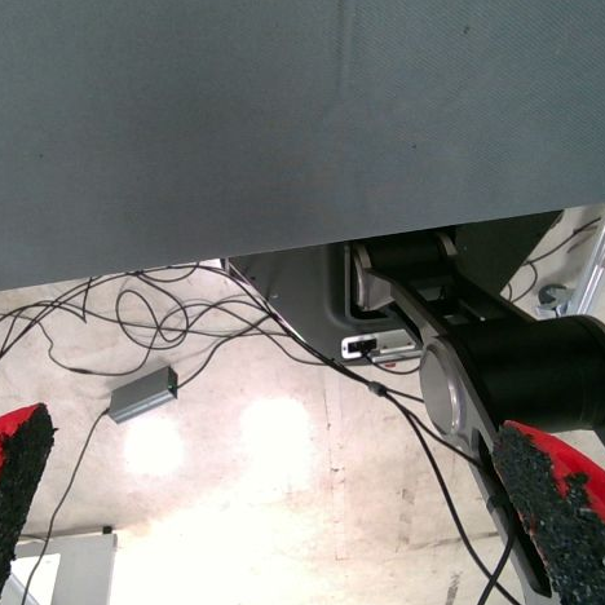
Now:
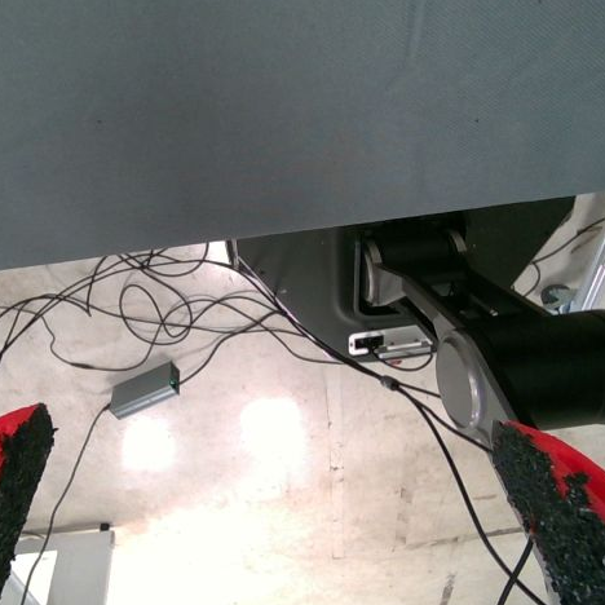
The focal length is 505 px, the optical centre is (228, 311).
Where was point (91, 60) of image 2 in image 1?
[27, 98]
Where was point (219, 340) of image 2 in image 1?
[215, 344]
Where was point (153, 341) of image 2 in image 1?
[150, 346]
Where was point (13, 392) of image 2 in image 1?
[12, 397]
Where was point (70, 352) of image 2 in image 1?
[68, 357]
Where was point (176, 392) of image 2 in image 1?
[174, 396]
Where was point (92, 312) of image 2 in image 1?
[88, 318]
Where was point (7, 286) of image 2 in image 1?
[3, 293]
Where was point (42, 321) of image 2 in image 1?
[39, 327]
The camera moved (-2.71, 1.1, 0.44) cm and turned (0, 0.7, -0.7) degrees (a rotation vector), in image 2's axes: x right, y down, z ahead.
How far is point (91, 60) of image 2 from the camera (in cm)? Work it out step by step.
Match in image 1: (27, 98)
Lens distortion: small
Corrected for the turn = (27, 98) rotated by (0, -0.7, 0.7) degrees = (22, 94)
Shift in x = 22 − 91 = -69 px
Pixels from centre = 22 − 228 = -206 px
Depth = (focal length × move right − pixels from centre × move ahead) / shift = (505 × (-2.71) − (-206) × 0.44) / (-69) = (-1368.55 − (-90.64)) / (-69) = -1277.91 / (-69) = 18.5 cm
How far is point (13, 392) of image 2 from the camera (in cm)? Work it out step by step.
Match in image 1: (12, 397)
Lens distortion: small
Corrected for the turn = (12, 397) rotated by (0, -0.7, 0.7) degrees = (4, 395)
Shift in x = 4 − 13 = -9 px, too small to triangulate
Depth by eye ≈ 146.1 cm
